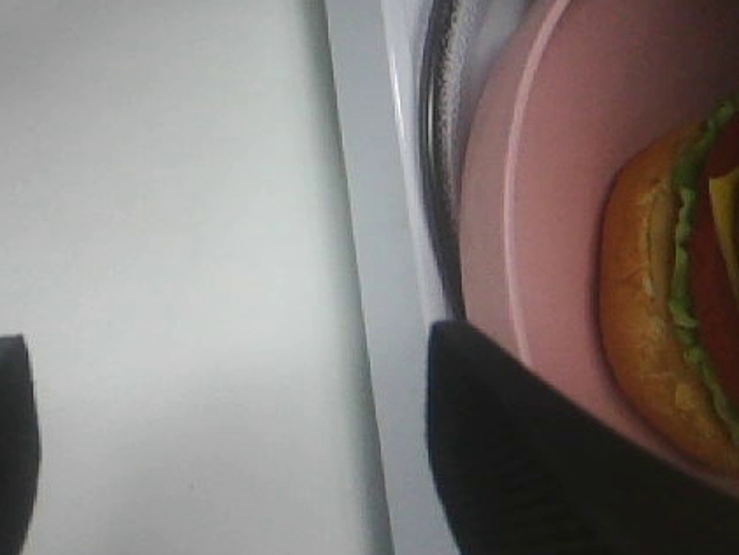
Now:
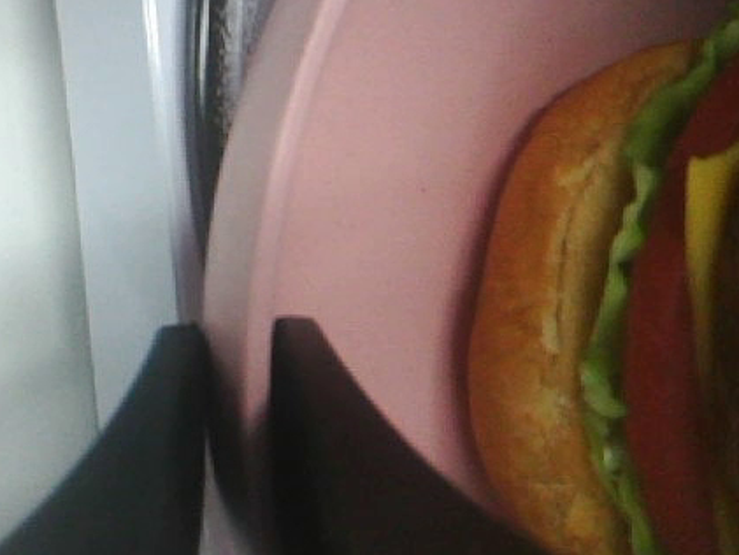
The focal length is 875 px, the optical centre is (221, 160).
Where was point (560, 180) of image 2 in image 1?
[640, 201]
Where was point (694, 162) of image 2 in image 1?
[711, 180]
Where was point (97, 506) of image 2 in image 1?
on the gripper
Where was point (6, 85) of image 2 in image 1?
[299, 146]
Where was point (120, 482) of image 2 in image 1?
on the gripper
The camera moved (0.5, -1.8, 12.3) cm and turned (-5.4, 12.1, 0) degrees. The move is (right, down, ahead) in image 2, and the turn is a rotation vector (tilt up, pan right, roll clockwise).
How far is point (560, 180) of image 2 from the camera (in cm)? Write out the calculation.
Same point in image 1: (640, 201)
Lens distortion: small
Corrected for the turn = (640, 201) rotated by (5.4, -12.1, 0) degrees = (431, 118)
Disparity in x = 431 - 560 = -129 px
Pixels from centre = 431 - 221 = 210 px
Depth = (focal length × move right - pixels from centre × move ahead) / disparity = (875 × 0.5 - 210 × 12.3) / (-129) = (437.5 - 2583) / (-129) = -2145.5 / (-129) = 16.6 cm
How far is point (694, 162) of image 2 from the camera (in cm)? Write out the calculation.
Same point in image 1: (711, 180)
Lens distortion: small
Corrected for the turn = (711, 180) rotated by (5.4, -12.1, 0) degrees = (492, 99)
Disparity in x = 492 - 694 = -202 px
Pixels from centre = 492 - 221 = 271 px
Depth = (focal length × move right - pixels from centre × move ahead) / disparity = (875 × 0.5 - 271 × 12.3) / (-202) = (437.5 - 3333.3) / (-202) = -2895.8 / (-202) = 14.3 cm
